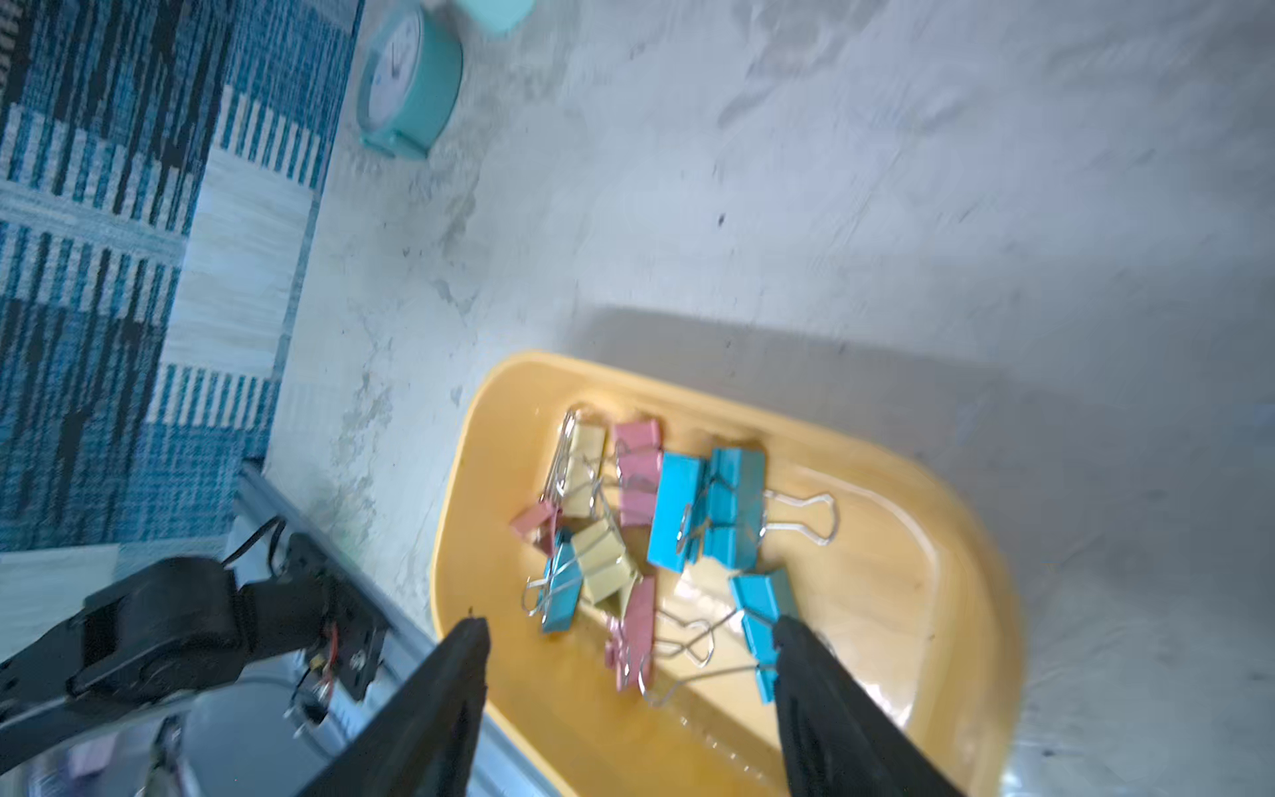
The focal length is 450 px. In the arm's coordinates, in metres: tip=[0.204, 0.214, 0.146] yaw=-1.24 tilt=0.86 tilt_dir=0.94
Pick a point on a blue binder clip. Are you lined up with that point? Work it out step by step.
Blue binder clip: at (764, 590)
Going straight down, the gripper lands at: (797, 569)
Gap right in the picture ≈ -0.010 m
Gap up in the picture ≈ -0.007 m
Picture right, in the arm's axes = (cos(yaw), sin(yaw)) = (cos(-1.24), sin(-1.24)) = (0.325, -0.946)
Picture up, in the arm's axes = (-sin(yaw), cos(yaw)) = (0.946, 0.325)
Move = gap right × picture right + gap up × picture up = -0.010 × (0.325, -0.946) + (-0.007) × (0.946, 0.325) = (-0.010, 0.007) m
Goal = tip + move = (0.204, 0.214) + (-0.010, 0.007) = (0.194, 0.221) m
Length of the move = √((-0.010)² + 0.007²) = 0.012 m
Lined up (within 0.02 m)? 0.012 < 0.02, so yes
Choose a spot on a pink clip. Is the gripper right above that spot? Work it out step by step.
Pink clip: at (639, 457)
Going straight down, the gripper lands at: (797, 569)
Gap right in the picture ≈ -0.075 m
Gap up in the picture ≈ 0.049 m
Picture right, in the arm's axes = (cos(yaw), sin(yaw)) = (cos(-1.24), sin(-1.24)) = (0.325, -0.946)
Picture up, in the arm's axes = (-sin(yaw), cos(yaw)) = (0.946, 0.325)
Move = gap right × picture right + gap up × picture up = -0.075 × (0.325, -0.946) + 0.049 × (0.946, 0.325) = (0.022, 0.087) m
Goal = tip + move = (0.204, 0.214) + (0.022, 0.087) = (0.226, 0.301) m
Length of the move = √(0.022² + 0.087²) = 0.090 m
Lined up (within 0.02 m)? 0.090 ≥ 0.02, so no
